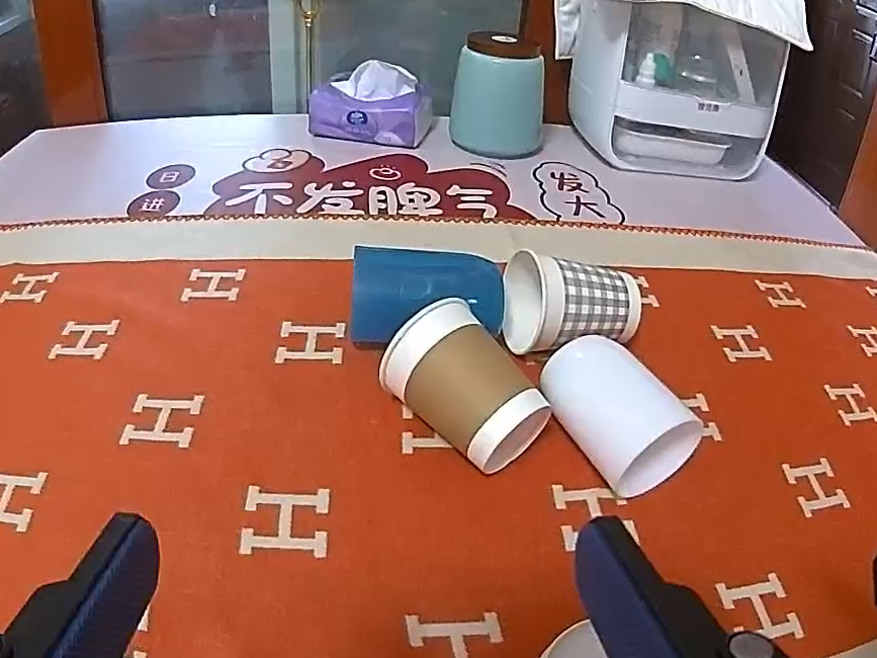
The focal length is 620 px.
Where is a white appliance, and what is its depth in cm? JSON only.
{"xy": [675, 31], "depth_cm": 64.1}
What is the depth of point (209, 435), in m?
0.391
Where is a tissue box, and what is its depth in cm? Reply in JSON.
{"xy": [399, 122], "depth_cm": 74.3}
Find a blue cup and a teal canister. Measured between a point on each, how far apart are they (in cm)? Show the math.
Blue cup: pixel (393, 282), depth: about 42.5 cm
Teal canister: pixel (495, 117), depth: about 71.6 cm
Offset in the image plane: about 27.2 cm
Depth offset = 71.6 - 42.5 = 29.1 cm
Distance = sqrt(offset in the image plane^2 + depth offset^2) = sqrt(27.2^2 + 29.1^2) = 39.8 cm
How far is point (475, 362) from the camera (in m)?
0.358
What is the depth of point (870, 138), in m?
1.875
